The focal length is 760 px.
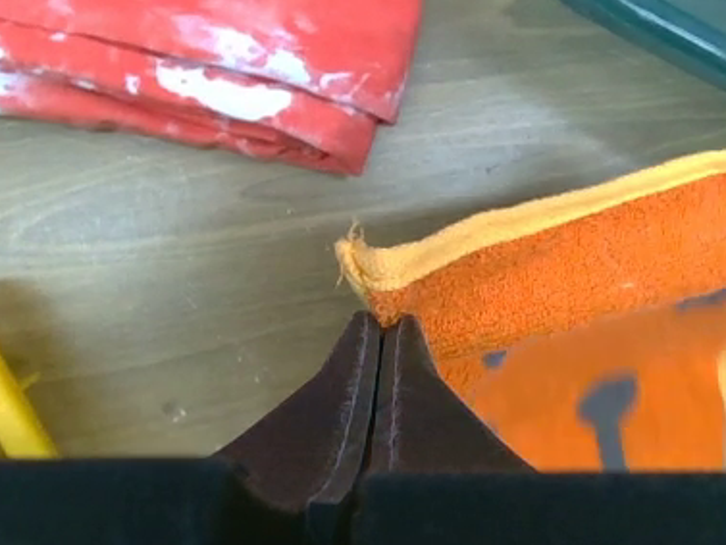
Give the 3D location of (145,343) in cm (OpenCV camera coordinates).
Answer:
(-9.8, 3.2, 35.0)

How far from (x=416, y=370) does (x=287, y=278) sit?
0.252m

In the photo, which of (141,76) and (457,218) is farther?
(457,218)

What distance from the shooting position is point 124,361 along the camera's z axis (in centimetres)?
34.9

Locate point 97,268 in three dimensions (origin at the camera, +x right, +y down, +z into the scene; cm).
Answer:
(-11.7, -0.2, 34.4)

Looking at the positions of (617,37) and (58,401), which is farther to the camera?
(617,37)

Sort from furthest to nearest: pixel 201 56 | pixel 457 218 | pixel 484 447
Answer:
pixel 457 218 → pixel 201 56 → pixel 484 447

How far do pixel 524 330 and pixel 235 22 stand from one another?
20.6cm

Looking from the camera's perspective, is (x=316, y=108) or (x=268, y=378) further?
(x=268, y=378)

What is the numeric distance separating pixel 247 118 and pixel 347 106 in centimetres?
4.3

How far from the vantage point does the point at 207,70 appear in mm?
309

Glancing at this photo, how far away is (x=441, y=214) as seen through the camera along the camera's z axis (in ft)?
1.212

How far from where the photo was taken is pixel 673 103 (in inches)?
15.23

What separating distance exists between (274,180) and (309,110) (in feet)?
0.164

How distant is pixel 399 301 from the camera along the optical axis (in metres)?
0.148

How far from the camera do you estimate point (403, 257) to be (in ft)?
0.486

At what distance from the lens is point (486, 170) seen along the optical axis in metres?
0.372

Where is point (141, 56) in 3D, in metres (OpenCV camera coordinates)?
(-0.089, -0.087, 0.305)

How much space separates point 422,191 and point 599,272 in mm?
205

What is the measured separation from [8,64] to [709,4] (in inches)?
13.47

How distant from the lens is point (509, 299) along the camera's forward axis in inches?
6.41

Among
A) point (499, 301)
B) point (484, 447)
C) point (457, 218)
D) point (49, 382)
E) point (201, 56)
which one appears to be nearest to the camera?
point (484, 447)

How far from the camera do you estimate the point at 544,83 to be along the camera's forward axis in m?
0.374
